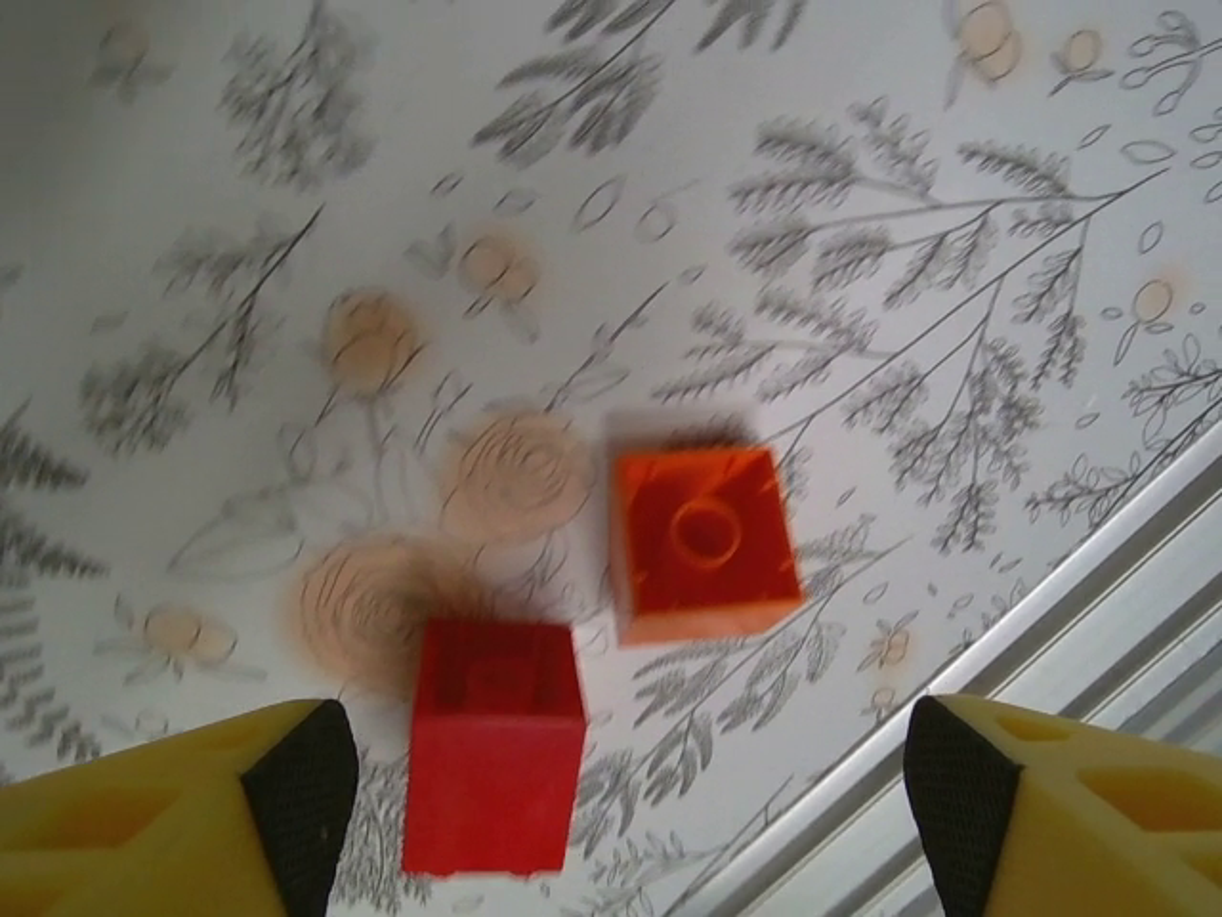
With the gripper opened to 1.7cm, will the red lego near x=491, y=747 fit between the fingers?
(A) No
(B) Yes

A

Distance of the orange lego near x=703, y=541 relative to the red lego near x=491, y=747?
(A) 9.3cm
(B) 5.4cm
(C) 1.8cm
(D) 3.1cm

B

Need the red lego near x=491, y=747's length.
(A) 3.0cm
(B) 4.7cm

B

